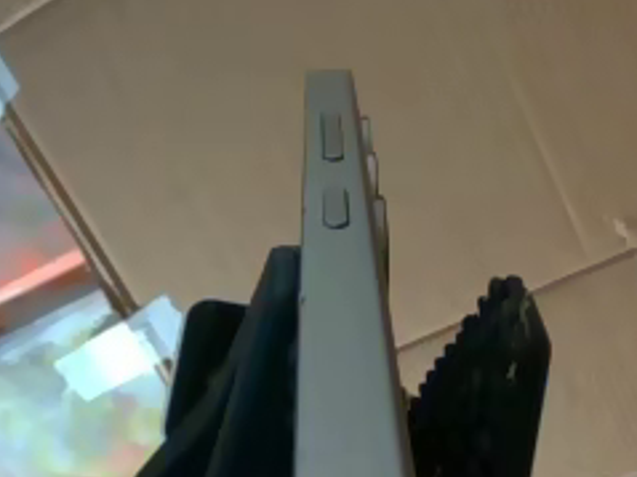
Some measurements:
Is point (398, 155) more than 20 inches from where the picture was taken? Return a boolean. -> True
quick q: point (430, 310) under 20 inches from the cam? Return a boolean. -> False
Please determine how far apart point (542, 235) and point (121, 214) are. Give it in inches. -> 13.7 inches
Tell me if point (502, 70) is nearer to the camera than 65 inches. Return a boolean. -> True
Point (198, 347) to point (257, 59), how far, in inches? -> 20.4 inches
If I'm looking through this camera, how far away is point (121, 214), in inches? -> 28.9 inches
Point (198, 347) — depth, in inches? -> 7.6 inches
What's the camera's distance to point (542, 235), in inches? -> 27.5 inches
